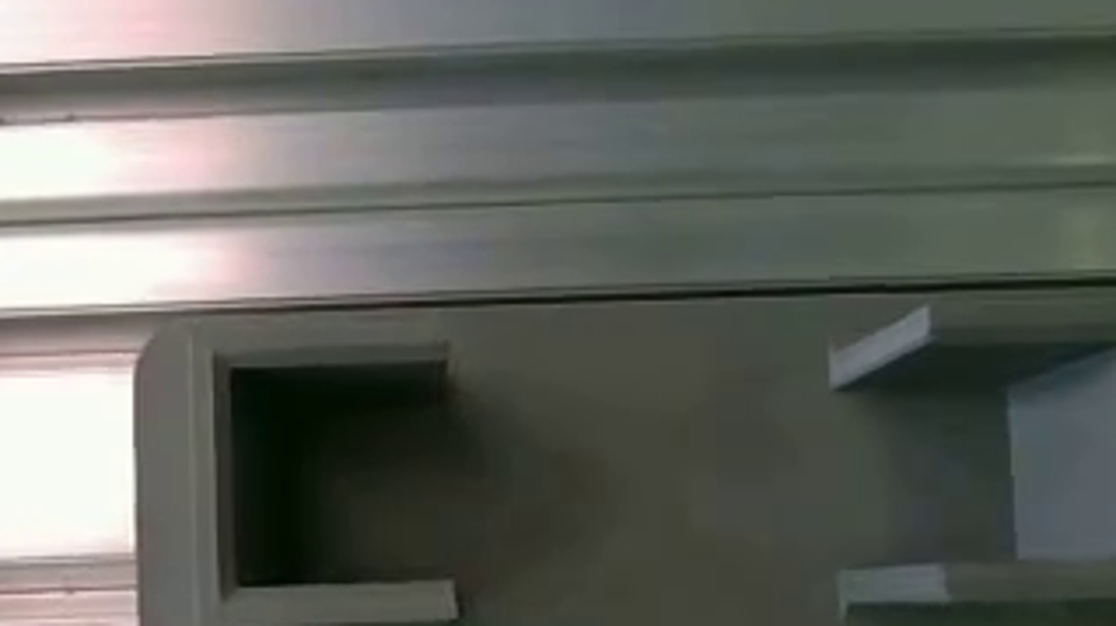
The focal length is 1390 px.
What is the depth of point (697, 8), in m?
0.22
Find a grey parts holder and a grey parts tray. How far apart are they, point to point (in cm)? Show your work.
Grey parts holder: pixel (1068, 417), depth: about 19.5 cm
Grey parts tray: pixel (641, 484), depth: about 21.4 cm
Difference in the image plane: about 5.8 cm
Depth difference = 21.4 - 19.5 = 1.9 cm
Distance = sqrt(difference in the image plane^2 + depth difference^2) = sqrt(5.8^2 + 1.9^2) = 6.1 cm
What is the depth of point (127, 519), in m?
0.22
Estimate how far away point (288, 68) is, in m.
0.23
